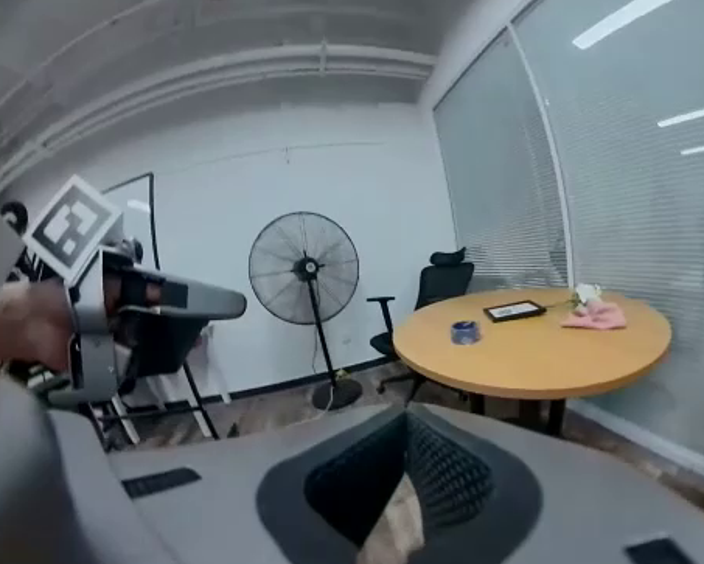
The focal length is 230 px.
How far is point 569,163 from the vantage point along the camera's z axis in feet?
2.451

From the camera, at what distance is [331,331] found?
6.797 feet

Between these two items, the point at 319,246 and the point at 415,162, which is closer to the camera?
the point at 319,246

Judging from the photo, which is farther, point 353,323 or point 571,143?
point 353,323

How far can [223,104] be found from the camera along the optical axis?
1.876m

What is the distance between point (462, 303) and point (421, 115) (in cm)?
199.7

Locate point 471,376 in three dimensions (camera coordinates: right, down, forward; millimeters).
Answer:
(245, 201, 426)

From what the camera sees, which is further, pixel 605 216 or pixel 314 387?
pixel 314 387

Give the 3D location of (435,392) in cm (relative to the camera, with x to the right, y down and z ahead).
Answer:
(58.8, 81.3, 153.0)

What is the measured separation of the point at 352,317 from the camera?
2077mm

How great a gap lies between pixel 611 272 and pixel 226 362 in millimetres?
2706

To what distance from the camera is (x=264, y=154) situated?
1.935 m

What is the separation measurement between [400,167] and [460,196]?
64.4cm

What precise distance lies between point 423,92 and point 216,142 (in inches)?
76.91

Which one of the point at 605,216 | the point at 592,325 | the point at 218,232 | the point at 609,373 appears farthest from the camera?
the point at 218,232

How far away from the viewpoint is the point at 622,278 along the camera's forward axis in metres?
0.584

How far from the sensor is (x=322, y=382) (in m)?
2.017

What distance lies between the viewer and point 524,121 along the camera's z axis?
945 millimetres

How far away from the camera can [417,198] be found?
6.612ft

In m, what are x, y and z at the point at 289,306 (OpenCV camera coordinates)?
(-0.431, 0.169, 1.638)

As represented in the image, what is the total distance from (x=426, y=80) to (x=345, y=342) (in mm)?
2571

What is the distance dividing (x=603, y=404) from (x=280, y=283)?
6.731 feet

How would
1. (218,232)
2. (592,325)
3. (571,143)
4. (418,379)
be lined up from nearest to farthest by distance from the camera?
(592,325), (571,143), (418,379), (218,232)
